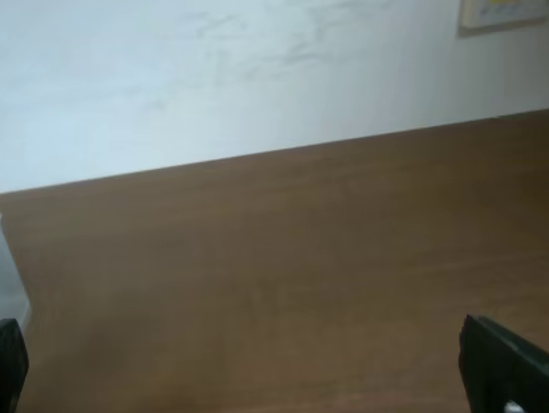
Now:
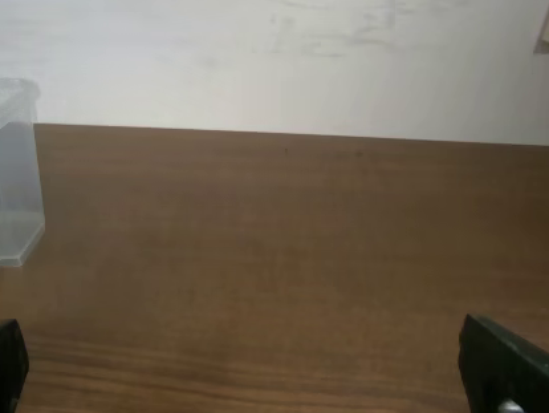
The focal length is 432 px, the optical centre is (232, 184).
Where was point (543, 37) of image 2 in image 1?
[462, 24]
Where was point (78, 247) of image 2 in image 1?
[67, 322]
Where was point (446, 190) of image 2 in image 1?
[400, 187]
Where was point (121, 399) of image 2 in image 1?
out of view
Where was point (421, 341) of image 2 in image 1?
[391, 351]
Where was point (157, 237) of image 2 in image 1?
[139, 295]
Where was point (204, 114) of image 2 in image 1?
[164, 153]
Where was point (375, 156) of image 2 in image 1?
[332, 162]
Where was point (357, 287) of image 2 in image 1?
[329, 308]
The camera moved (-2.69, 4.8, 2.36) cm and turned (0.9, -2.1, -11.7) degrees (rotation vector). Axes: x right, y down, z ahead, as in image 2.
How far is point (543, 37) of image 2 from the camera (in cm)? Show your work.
In image 1: (462, 24)
Lens distortion: small
Corrected for the turn = (462, 24) rotated by (-0.9, 2.1, 11.7) degrees = (509, 81)
Parallax in y = 81 − 37 = 44 px
Pixels from centre = 81 − 184 = -103 px
Depth = (focal length × move down − pixels from centre × move ahead) ÷ parallax = (432 × 4.8 − (-103) × 2.36) ÷ 44 = (2073.6 − (-243.08)) ÷ 44 = 2316.68 ÷ 44 = 52.7 cm
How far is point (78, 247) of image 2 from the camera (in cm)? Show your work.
In image 1: (67, 322)
Lens distortion: small
Corrected for the turn = (67, 322) rotated by (-0.9, 2.1, 11.7) degrees = (59, 293)
Parallax in y = 293 − 247 = 46 px
Pixels from centre = 293 − 184 = 109 px
Depth = (focal length × move down − pixels from centre × move ahead) ÷ parallax = (432 × 4.8 − 109 × 2.36) ÷ 46 = (2073.6 − 257.24) ÷ 46 = 1816.36 ÷ 46 = 39.5 cm
